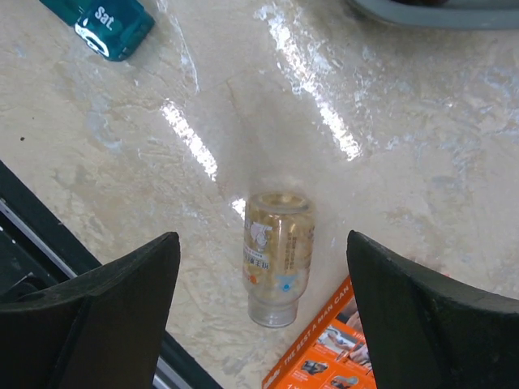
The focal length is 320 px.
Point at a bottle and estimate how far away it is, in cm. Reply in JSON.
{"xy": [280, 223], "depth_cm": 20.9}
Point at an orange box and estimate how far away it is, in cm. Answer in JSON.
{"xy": [328, 356], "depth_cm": 27.2}
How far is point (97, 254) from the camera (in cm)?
26.9
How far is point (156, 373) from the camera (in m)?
0.309
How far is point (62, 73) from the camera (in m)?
0.224
